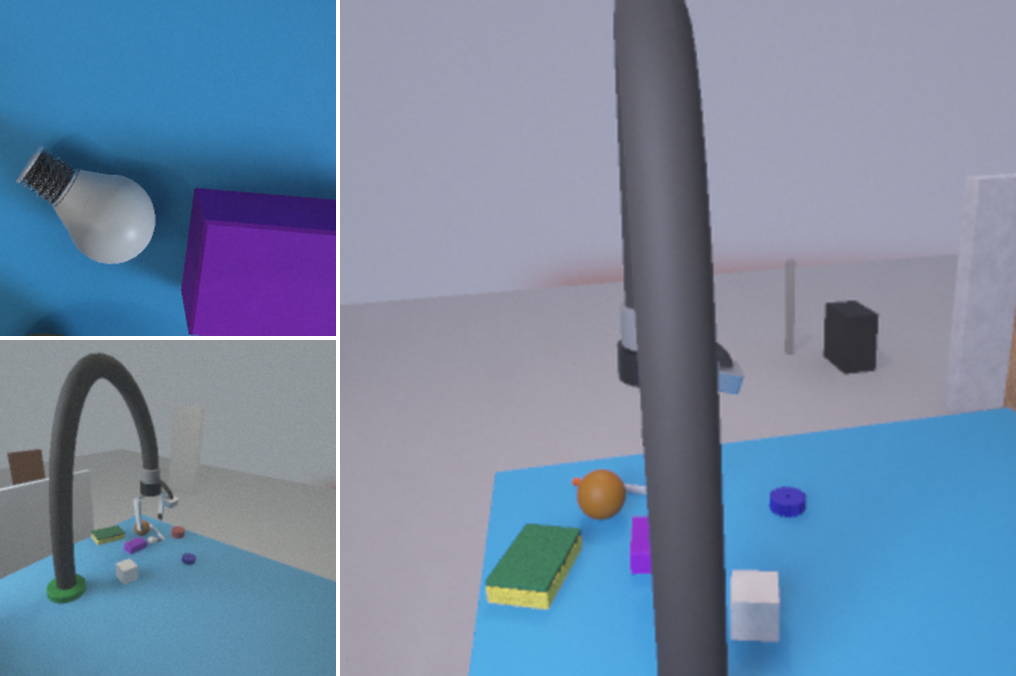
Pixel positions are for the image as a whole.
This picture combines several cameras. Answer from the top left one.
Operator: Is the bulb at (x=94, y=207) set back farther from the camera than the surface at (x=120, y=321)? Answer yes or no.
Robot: no
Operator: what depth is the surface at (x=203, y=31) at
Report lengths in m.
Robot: 0.158 m
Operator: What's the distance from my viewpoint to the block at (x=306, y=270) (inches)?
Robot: 6.2 in
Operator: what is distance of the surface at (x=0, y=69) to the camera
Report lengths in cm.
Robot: 15.7 cm
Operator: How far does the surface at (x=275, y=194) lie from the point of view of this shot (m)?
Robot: 0.177 m
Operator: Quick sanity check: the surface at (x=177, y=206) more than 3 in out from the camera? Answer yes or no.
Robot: yes
